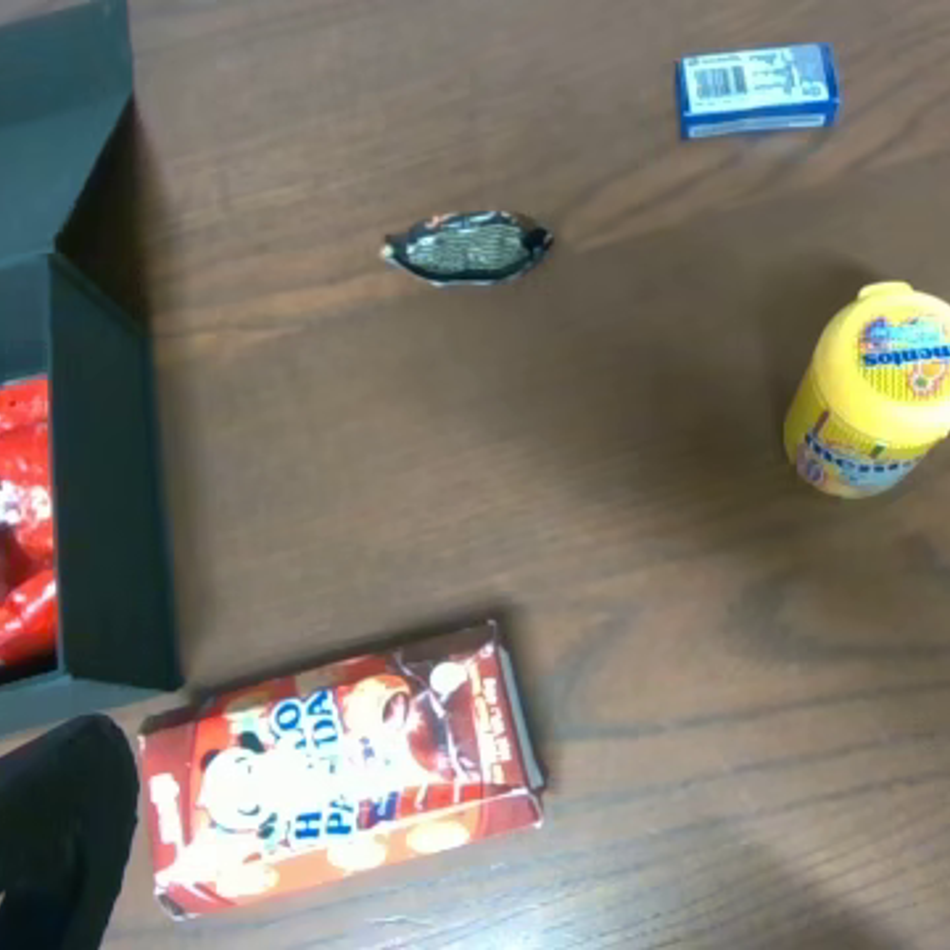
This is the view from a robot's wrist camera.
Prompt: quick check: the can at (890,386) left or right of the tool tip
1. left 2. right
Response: 2

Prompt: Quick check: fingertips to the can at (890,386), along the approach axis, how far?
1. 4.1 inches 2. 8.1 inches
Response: 2

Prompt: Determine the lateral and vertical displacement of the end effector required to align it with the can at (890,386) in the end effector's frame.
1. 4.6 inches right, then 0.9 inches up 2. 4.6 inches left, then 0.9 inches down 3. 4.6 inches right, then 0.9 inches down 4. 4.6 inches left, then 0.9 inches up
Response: 3

